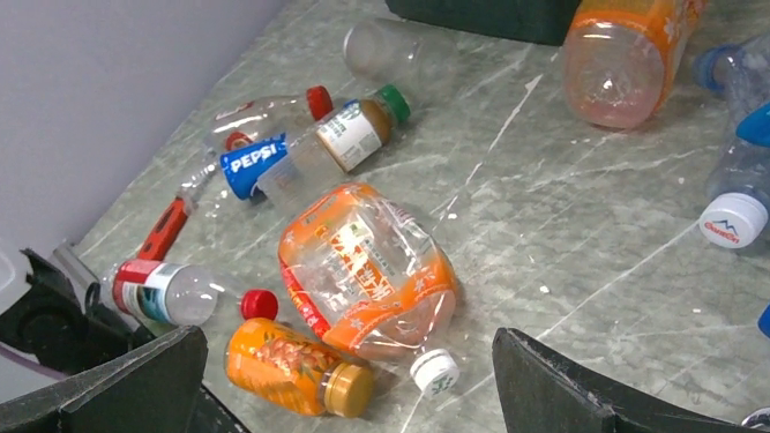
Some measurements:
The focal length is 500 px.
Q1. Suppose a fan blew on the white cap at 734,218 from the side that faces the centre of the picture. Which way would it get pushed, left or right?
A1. Right

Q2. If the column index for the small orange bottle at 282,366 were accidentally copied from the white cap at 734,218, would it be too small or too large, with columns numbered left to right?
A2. Too large

